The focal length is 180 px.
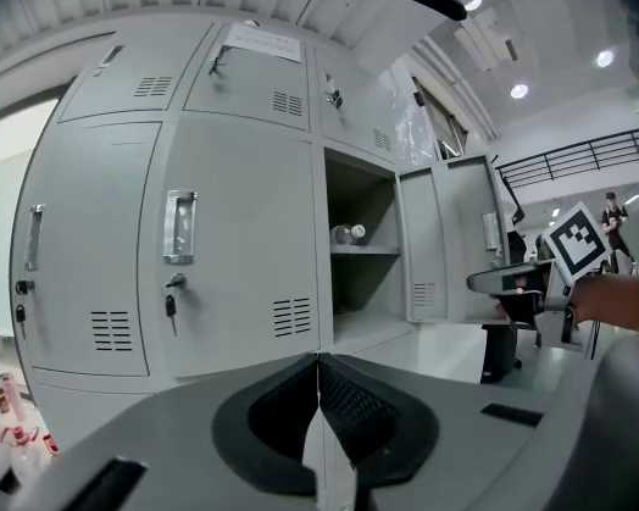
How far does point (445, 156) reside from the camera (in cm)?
236.5

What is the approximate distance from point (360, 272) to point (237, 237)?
52.7 centimetres

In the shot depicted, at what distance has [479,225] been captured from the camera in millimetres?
366

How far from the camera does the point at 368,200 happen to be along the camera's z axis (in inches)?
25.85

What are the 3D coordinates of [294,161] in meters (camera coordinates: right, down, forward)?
(-0.048, -0.185, 0.338)

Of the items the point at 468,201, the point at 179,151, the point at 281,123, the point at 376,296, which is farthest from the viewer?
the point at 376,296

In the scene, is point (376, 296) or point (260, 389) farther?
point (376, 296)

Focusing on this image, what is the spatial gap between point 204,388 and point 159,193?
0.30 m

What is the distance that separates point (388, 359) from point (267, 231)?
0.41 m

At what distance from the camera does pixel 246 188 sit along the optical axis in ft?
0.94

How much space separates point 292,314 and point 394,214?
1.476 ft

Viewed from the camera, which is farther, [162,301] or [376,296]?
[376,296]

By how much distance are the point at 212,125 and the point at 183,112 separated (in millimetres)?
65

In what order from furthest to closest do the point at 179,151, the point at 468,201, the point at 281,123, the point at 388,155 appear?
the point at 388,155 > the point at 468,201 > the point at 281,123 > the point at 179,151

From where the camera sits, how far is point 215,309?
0.793 feet

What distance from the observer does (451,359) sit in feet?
1.62

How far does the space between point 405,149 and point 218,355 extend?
2.927 ft

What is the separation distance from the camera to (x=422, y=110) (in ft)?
5.59

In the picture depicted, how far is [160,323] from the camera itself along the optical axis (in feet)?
0.66

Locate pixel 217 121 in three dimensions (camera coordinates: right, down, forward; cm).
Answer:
(-18.6, -25.1, 27.3)

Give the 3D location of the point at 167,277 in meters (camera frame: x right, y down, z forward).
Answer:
(-0.214, 0.029, 0.214)

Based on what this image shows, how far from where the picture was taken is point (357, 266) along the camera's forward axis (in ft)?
2.36

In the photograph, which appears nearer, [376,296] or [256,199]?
[256,199]
